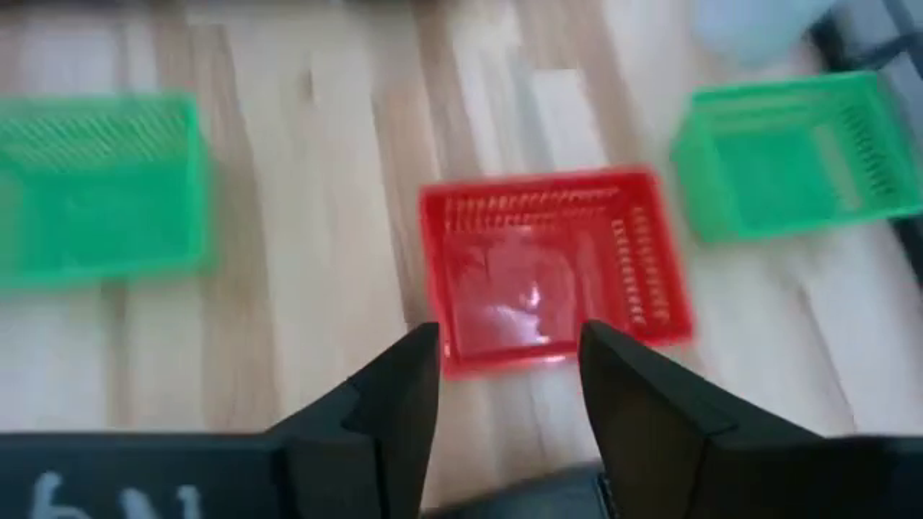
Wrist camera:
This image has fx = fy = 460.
The lateral offset of the red basket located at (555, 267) from the gripper fingertips is 5.8 cm to the right.
The gripper's remaining advance to be level with the red basket is 22.9 cm.
